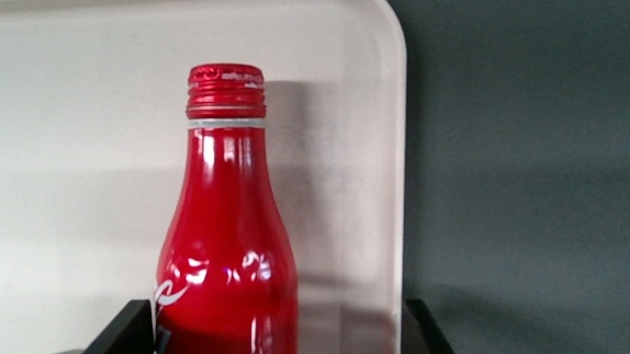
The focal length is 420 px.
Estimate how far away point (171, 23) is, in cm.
19.1
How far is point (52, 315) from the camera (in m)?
0.21
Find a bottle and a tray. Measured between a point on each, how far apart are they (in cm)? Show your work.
Bottle: pixel (226, 309), depth ≈ 13.2 cm
Tray: pixel (66, 80), depth ≈ 20.2 cm
Offset across the image ≈ 12.4 cm
Depth offset = 20.2 - 13.2 = 7.0 cm
Straight-line distance = √(offset across the image² + depth offset²) = √(12.4² + 7.0²) = 14.2 cm
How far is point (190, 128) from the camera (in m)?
0.15
